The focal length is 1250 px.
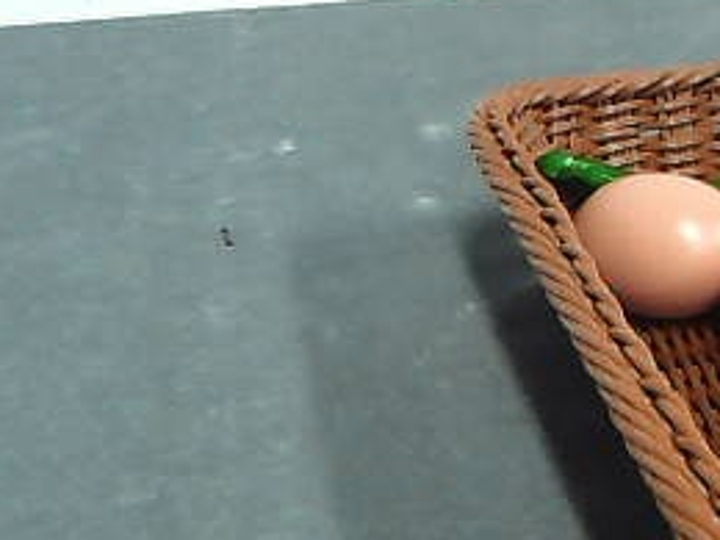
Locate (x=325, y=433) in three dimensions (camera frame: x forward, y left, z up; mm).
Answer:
(367, 10, -48)

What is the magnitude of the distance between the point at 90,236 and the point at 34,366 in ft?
0.30

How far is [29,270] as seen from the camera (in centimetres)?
47.0

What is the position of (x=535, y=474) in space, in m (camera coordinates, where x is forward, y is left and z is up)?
(0.342, -0.048, -0.057)

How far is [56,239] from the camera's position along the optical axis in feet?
1.61

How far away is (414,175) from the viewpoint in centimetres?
52.6

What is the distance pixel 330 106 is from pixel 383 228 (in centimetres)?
13.1

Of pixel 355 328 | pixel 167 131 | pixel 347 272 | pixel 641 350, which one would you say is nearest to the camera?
pixel 641 350

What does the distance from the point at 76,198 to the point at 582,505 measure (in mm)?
275

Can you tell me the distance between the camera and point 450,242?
1.540ft

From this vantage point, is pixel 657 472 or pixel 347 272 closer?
pixel 657 472

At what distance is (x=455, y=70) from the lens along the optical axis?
0.64m

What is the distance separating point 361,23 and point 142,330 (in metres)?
0.33

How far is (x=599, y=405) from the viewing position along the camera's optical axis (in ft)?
1.21

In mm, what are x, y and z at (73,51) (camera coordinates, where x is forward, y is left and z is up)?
(687, 148, 113)

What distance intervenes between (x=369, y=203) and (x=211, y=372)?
0.13 meters

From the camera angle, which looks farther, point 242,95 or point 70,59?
point 70,59

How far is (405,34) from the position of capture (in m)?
0.69

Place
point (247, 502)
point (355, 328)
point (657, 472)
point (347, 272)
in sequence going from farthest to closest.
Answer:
1. point (347, 272)
2. point (355, 328)
3. point (247, 502)
4. point (657, 472)

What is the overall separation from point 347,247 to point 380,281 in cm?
3.1

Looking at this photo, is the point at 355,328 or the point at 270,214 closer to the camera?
the point at 355,328

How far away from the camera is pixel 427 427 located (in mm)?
366

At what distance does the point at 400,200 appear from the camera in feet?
1.65
